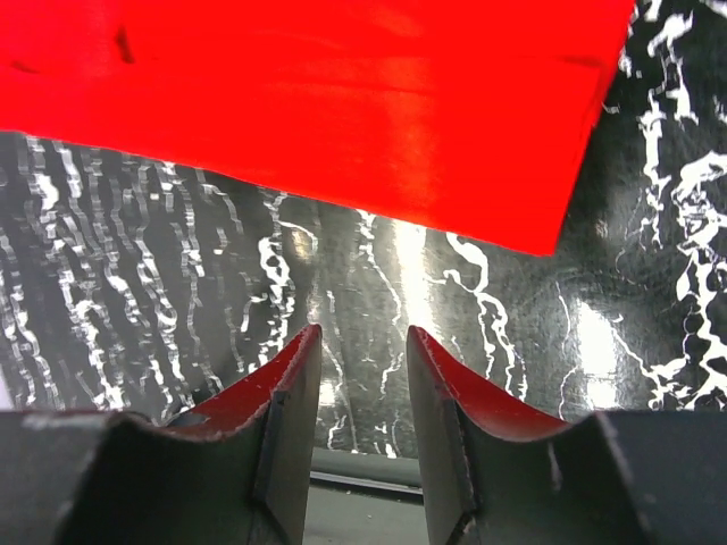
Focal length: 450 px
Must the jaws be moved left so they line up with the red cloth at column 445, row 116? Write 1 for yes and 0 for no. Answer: 0
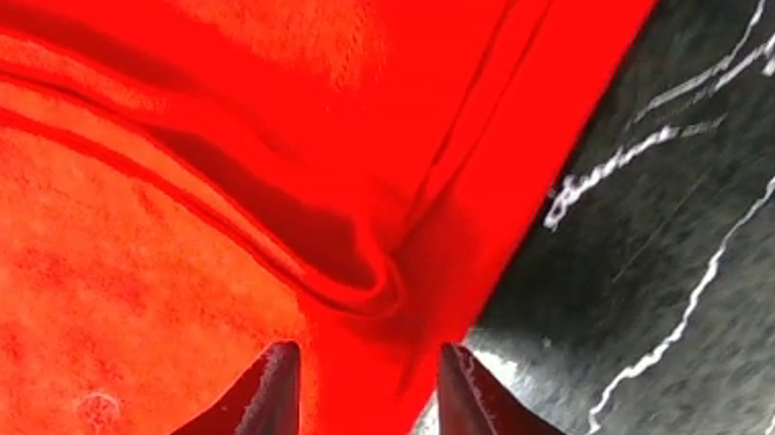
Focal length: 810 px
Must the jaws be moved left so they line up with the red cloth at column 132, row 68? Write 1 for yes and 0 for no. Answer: 1
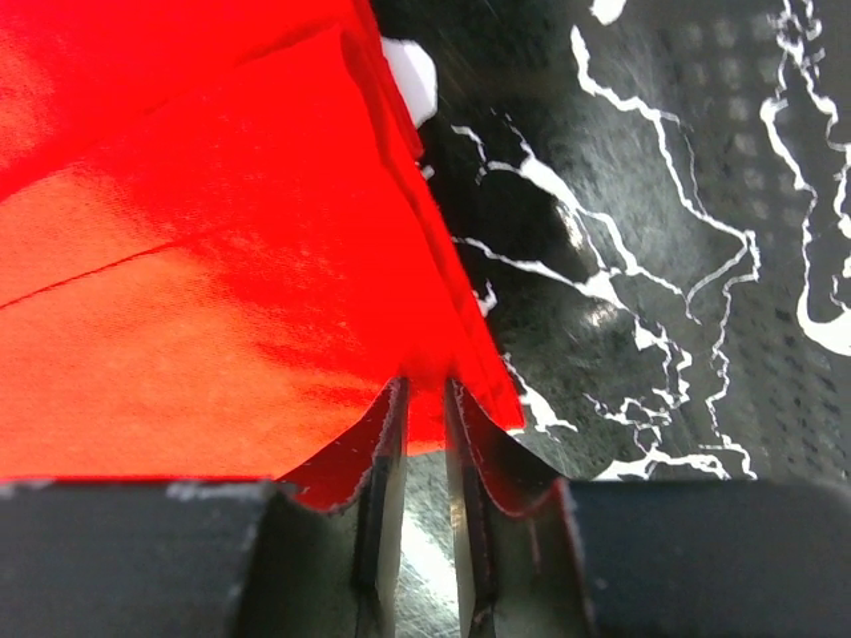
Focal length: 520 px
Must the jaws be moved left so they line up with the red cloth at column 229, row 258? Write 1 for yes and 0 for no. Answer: 1
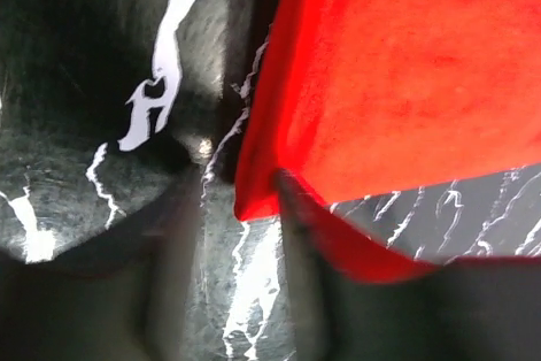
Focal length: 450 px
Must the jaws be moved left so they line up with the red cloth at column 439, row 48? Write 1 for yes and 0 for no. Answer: 0
